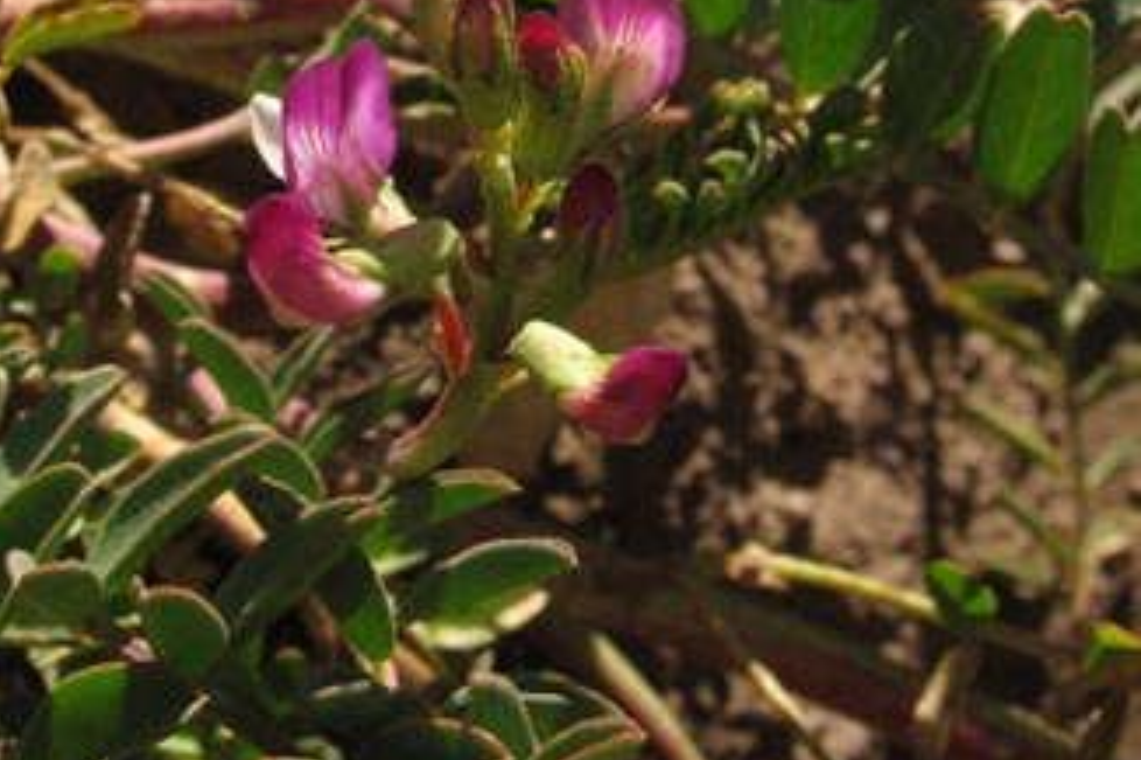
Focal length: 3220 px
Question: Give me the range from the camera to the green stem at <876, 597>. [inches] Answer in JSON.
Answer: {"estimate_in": 10.6}

